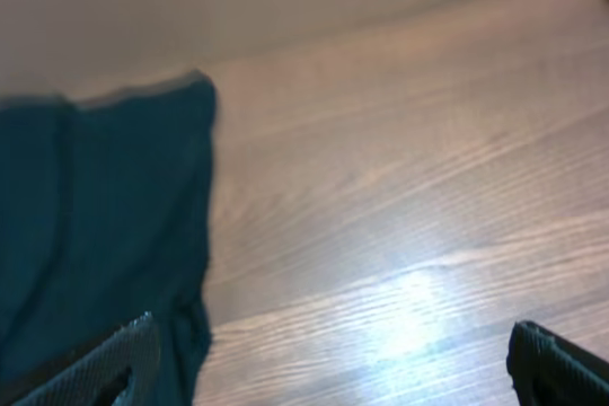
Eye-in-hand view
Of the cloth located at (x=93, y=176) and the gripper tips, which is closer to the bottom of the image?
the gripper tips
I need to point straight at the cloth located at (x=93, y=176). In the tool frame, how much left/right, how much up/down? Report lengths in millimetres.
left 277 mm, down 81 mm
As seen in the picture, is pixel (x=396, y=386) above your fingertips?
no
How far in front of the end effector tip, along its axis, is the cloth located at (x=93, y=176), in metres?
about 0.313 m
